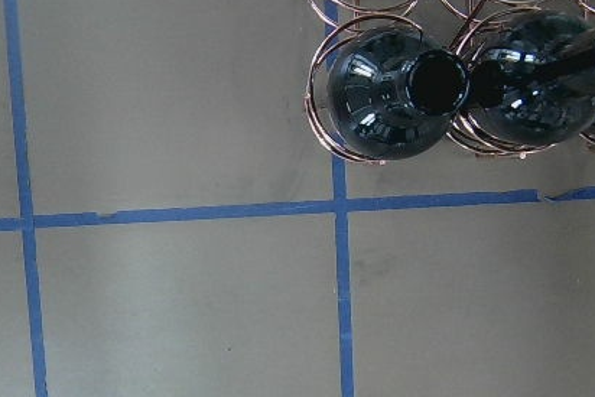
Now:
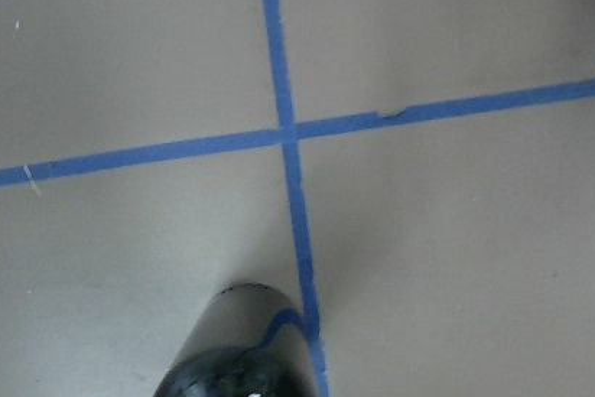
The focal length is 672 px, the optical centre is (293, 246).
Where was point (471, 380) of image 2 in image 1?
out of view
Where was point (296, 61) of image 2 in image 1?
[37, 170]
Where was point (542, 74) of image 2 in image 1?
[223, 196]
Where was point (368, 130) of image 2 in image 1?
[89, 226]
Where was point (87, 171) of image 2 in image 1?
out of view
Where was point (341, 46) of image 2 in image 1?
[71, 162]
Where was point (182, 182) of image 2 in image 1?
out of view
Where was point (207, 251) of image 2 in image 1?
out of view
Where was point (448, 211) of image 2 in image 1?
[148, 293]
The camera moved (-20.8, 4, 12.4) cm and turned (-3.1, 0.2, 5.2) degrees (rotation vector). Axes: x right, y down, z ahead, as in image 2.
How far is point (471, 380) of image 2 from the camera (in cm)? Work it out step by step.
In image 1: out of view, so can't triangulate
Depth by eye ~ 42.5 cm
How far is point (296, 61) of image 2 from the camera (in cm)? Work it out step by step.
In image 1: (37, 170)
Lens distortion: small
Without the rotation = (37, 170) rotated by (3.1, -0.2, -5.2) degrees = (25, 157)
Disparity in x = 25 - 296 = -271 px
Pixels from centre = 25 - 293 = -268 px
Depth = (focal length * move right - pixels from centre * move ahead) / disparity = (672 * (-20.8) - (-268) * 12.4) / (-271) = (-13977.6 - (-3323.2)) / (-271) = -10654.4 / (-271) = 39.3 cm
